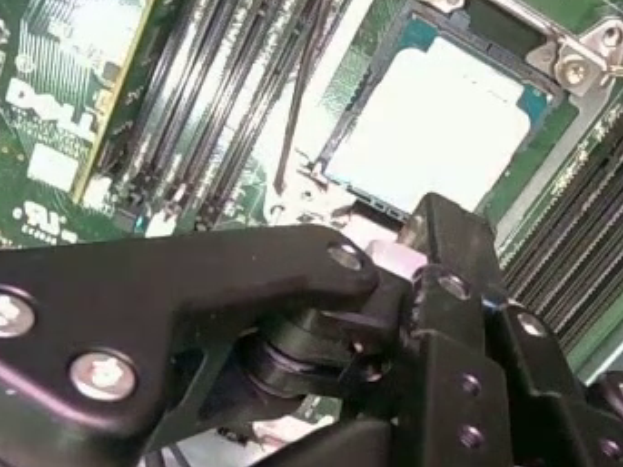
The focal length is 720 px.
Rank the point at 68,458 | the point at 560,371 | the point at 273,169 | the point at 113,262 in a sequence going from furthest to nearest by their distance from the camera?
the point at 273,169 > the point at 560,371 > the point at 113,262 > the point at 68,458

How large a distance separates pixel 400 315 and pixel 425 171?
10.1cm

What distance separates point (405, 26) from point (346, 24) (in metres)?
0.016

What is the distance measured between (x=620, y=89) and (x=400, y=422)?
15.0cm

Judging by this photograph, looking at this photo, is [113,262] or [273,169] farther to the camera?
[273,169]

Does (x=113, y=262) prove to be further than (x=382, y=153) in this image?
No

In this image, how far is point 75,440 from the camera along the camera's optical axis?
67mm

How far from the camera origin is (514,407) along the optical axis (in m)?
0.108

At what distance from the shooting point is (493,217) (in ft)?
0.720

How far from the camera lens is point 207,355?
10.0cm

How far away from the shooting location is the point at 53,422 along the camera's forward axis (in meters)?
0.066

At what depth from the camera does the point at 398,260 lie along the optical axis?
0.141 m

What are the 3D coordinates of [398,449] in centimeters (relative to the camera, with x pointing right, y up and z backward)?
(1.0, -2.5, -8.1)

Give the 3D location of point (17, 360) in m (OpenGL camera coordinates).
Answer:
(-0.027, -0.012, -0.069)

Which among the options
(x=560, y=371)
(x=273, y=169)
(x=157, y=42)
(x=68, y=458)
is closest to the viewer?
(x=68, y=458)

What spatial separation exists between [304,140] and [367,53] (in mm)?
32

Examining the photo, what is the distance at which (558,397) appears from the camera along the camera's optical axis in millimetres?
100

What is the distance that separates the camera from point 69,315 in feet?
0.256

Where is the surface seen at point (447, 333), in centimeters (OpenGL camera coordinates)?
(2.1, -1.5, -10.6)

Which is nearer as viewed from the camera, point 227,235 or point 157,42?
point 227,235

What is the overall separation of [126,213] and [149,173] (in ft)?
0.049

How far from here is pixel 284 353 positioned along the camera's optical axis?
109 mm

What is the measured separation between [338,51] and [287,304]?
11.6 cm
